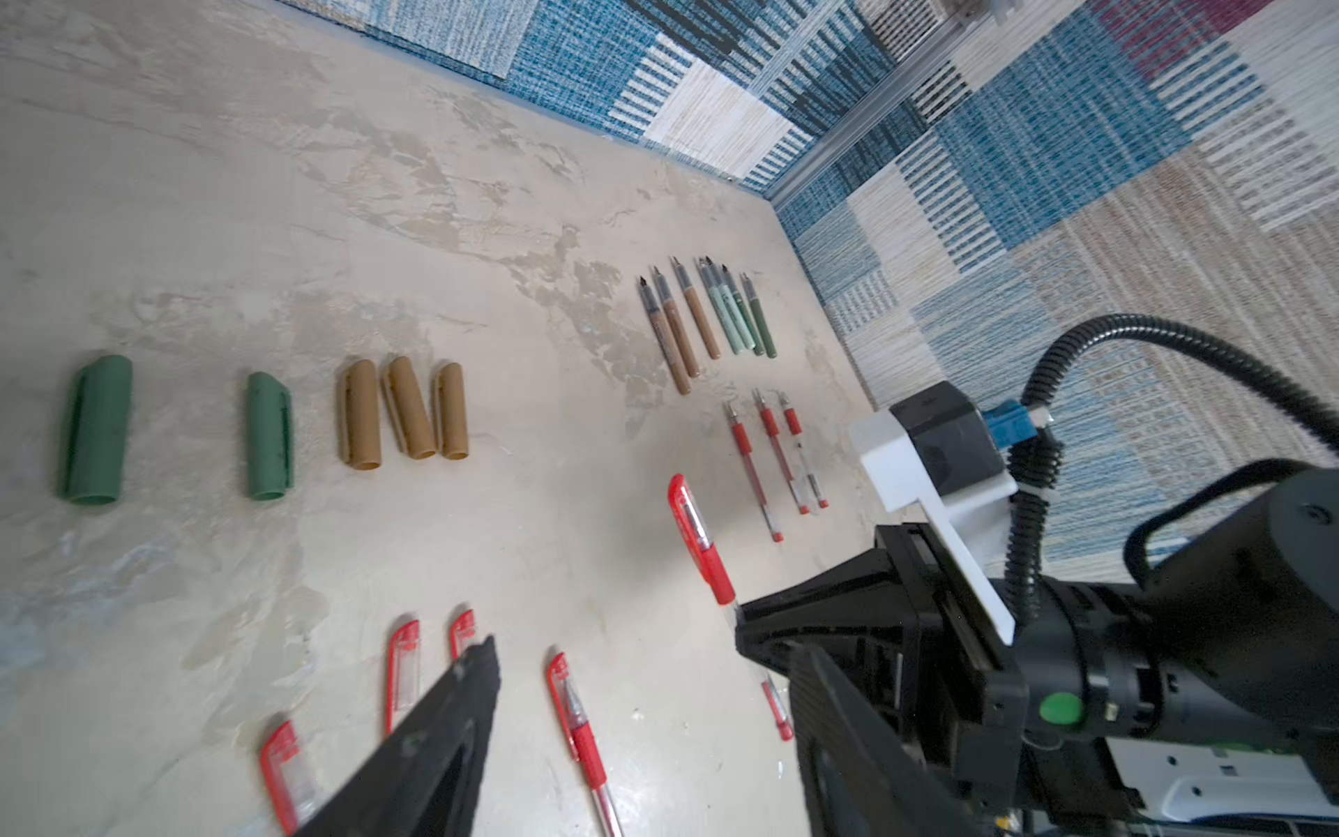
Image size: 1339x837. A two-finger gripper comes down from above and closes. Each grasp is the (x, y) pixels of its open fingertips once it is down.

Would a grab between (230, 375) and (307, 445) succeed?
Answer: No

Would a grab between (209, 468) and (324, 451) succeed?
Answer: Yes

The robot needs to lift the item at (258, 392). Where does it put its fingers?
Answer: [[214, 438], [320, 437]]

